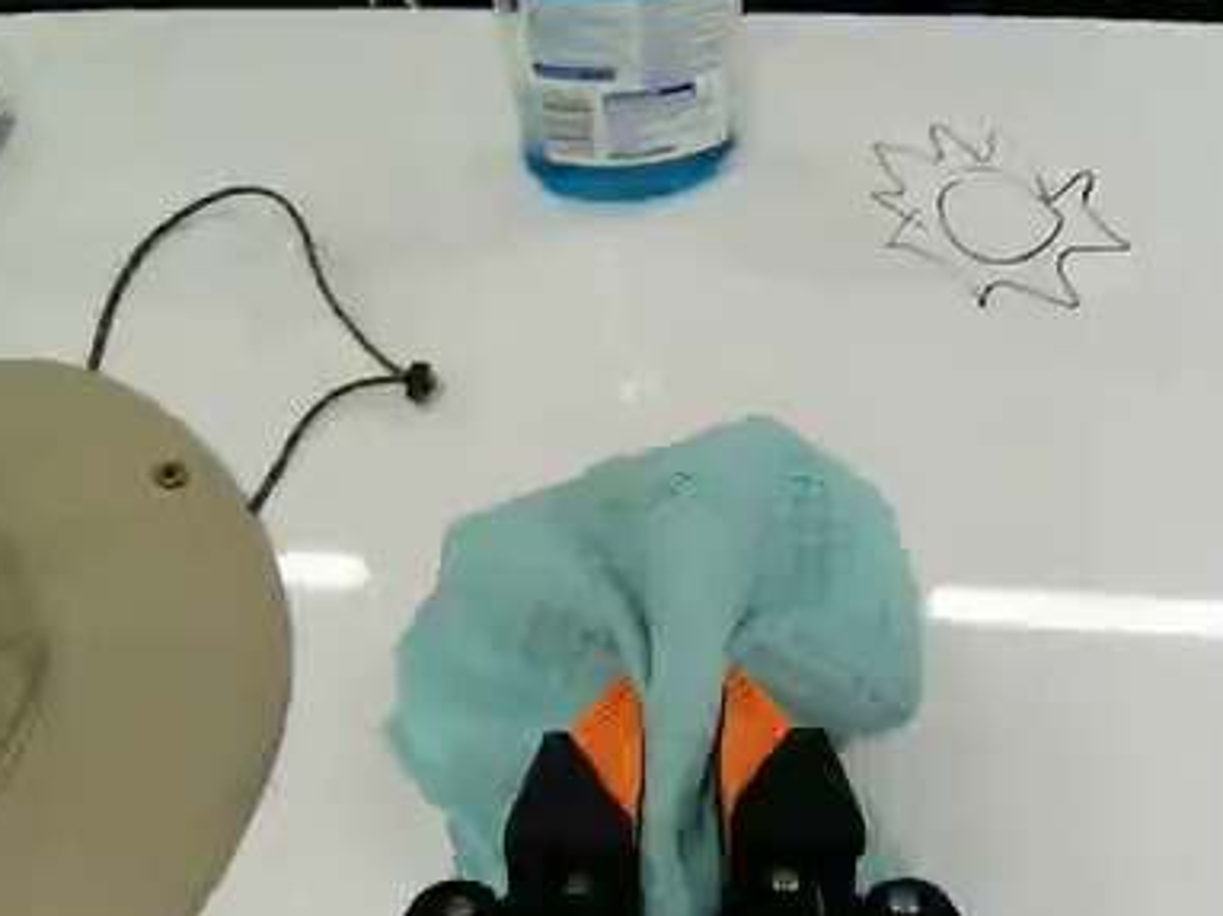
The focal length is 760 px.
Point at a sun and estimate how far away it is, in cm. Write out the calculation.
Pixel: (997, 218)
Edges: (875, 164), (1074, 257)
Span in the image = sqrt((1074 - 875)^2 + (257 - 164)^2) = 220 px
True span ≈ 11.4 cm
Distance from the camera = focal length * true span / span in the image = 760 * 11.4 / 220 = 39.4 cm
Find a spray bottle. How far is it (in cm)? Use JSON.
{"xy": [621, 27], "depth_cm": 32.1}
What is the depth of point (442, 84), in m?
0.439
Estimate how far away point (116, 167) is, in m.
0.410
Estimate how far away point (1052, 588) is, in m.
0.300
